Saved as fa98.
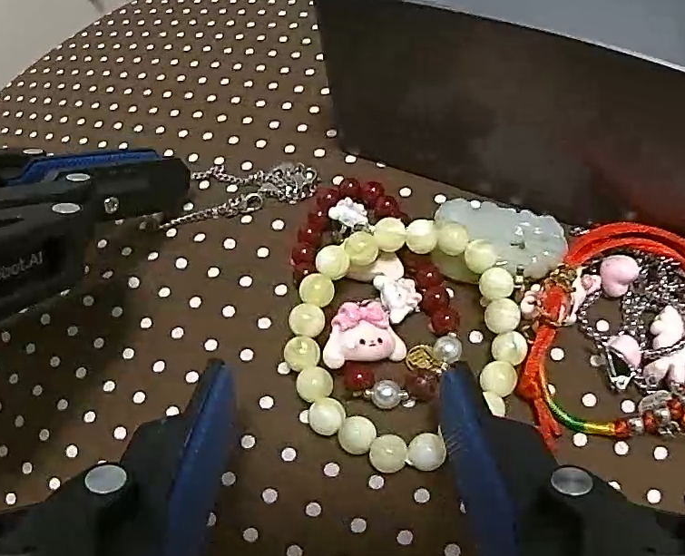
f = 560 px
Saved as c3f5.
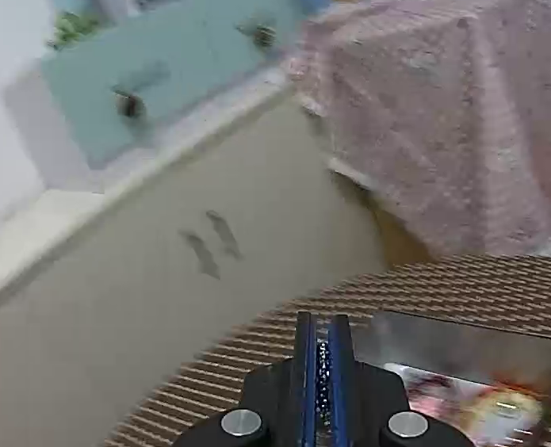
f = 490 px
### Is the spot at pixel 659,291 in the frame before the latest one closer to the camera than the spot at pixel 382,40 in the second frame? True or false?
True

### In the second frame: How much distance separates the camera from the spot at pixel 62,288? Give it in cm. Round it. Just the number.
79

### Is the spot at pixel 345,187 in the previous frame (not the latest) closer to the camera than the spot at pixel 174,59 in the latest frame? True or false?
True

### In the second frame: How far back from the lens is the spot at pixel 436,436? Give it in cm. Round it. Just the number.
7

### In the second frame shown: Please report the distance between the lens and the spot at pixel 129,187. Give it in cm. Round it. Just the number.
89

